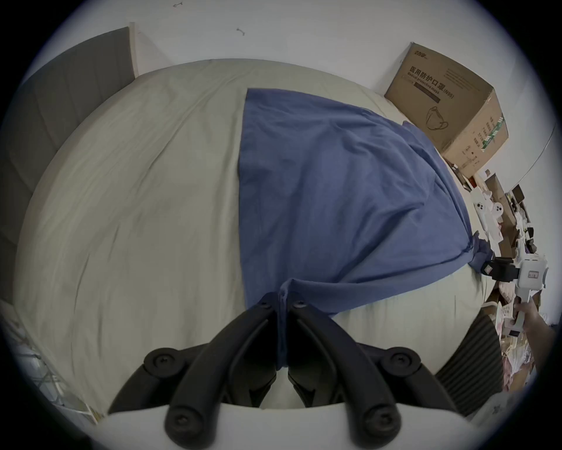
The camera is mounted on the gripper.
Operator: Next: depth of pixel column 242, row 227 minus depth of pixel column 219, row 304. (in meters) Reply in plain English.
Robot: Relative to pixel column 219, row 304, pixel column 242, row 227 is further back by 0.035 m.
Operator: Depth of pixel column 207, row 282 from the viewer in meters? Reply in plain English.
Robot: By my estimate, pixel column 207, row 282 is 0.115 m from the camera.
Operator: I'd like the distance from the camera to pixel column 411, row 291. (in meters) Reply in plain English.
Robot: Pixel column 411, row 291 appears at a camera distance of 0.150 m.
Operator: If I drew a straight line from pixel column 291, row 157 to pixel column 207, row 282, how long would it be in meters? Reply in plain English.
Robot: Pixel column 291, row 157 and pixel column 207, row 282 sit about 0.168 m from each other.
